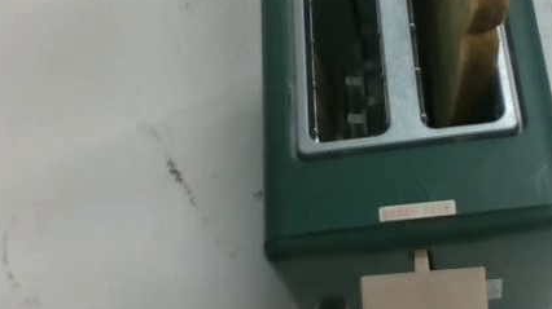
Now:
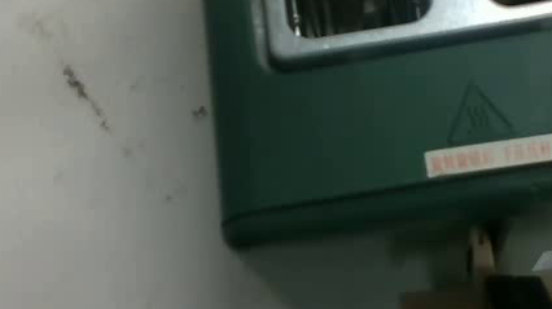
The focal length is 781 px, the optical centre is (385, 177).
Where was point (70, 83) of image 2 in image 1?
[171, 171]
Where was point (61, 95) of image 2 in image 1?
[164, 179]
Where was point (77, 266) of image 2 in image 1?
[165, 300]
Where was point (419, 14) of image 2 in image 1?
[383, 131]
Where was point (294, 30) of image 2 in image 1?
[314, 138]
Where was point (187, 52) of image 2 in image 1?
[253, 152]
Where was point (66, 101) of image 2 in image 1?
[167, 183]
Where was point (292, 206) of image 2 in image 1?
[303, 235]
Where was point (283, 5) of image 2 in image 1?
[307, 123]
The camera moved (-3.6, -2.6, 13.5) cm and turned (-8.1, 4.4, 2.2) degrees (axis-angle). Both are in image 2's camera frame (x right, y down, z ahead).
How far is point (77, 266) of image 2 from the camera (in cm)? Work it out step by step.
Match in image 1: (165, 300)
Lens distortion: small
Without the rotation = (165, 300) rotated by (8.1, -4.4, -2.2) degrees = (105, 200)
Shift in y = 200 - 266 = -66 px
Pixels from centre = 200 - 177 = 23 px
Depth = (focal length * move down - pixels from centre * move ahead) / shift = (781 * (-2.6) - 23 * 13.5) / (-66) = (-2030.6 - 310.5) / (-66) = -2341.1 / (-66) = 35.5 cm
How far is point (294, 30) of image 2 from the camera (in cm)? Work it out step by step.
Match in image 1: (314, 138)
Lens distortion: small
Without the rotation = (314, 138) rotated by (8.1, -4.4, -2.2) degrees = (247, 29)
Shift in x = 247 - 294 = -47 px
Pixels from centre = 247 - 385 = -138 px
Depth = (focal length * move right - pixels from centre * move ahead) / shift = (781 * (-3.6) - (-138) * 13.5) / (-47) = (-2811.6 - (-1863)) / (-47) = -948.6 / (-47) = 20.2 cm
